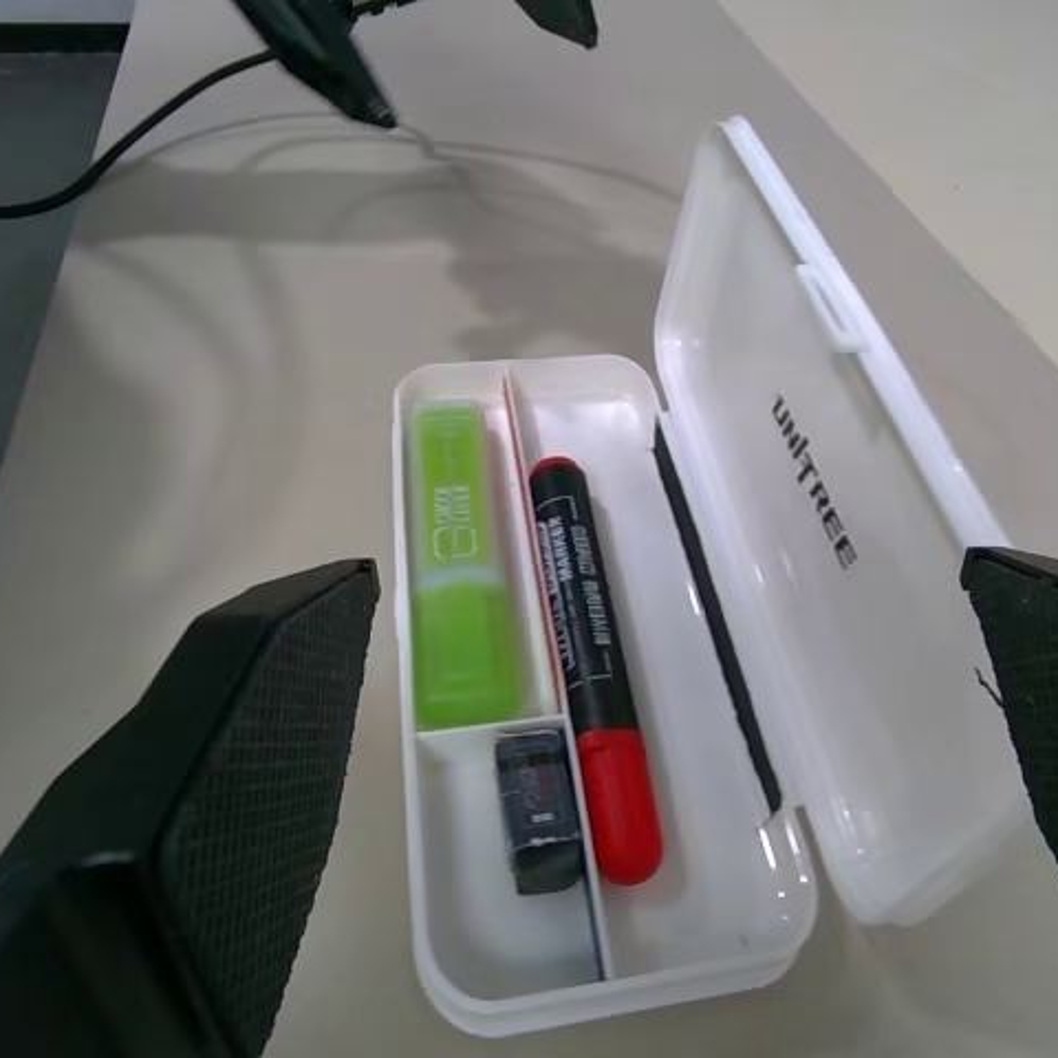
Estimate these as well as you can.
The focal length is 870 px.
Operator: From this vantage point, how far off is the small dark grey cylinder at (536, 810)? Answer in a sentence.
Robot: Measured from the camera, the small dark grey cylinder at (536, 810) is 18.7cm away.
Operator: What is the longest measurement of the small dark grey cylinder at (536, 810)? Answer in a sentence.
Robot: The real-world length of the small dark grey cylinder at (536, 810) comes to approximately 3.5cm.
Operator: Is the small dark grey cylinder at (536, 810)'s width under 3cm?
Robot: yes
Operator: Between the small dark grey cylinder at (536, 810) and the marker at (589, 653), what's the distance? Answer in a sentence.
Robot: The distance separating the small dark grey cylinder at (536, 810) and the marker at (589, 653) is roughly 4.2cm.
